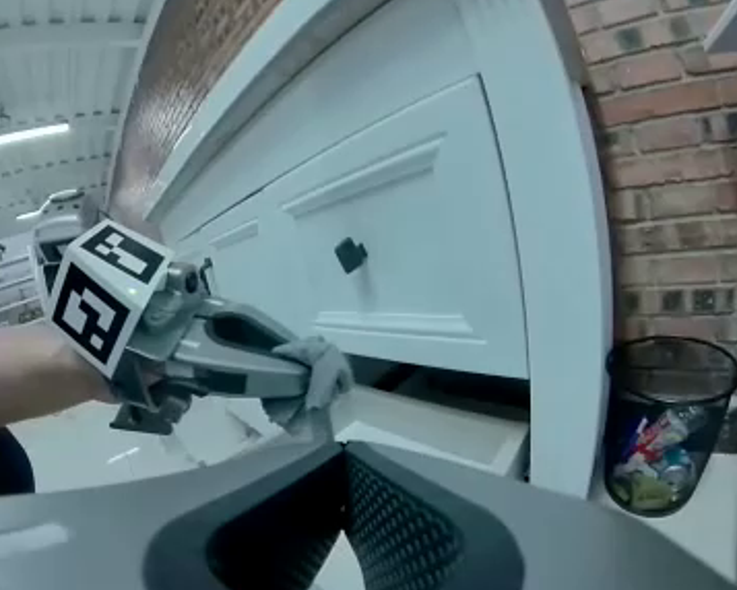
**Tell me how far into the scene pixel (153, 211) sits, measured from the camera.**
0.671 m

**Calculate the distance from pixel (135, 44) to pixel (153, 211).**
2.778 m

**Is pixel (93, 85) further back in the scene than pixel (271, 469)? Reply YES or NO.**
YES

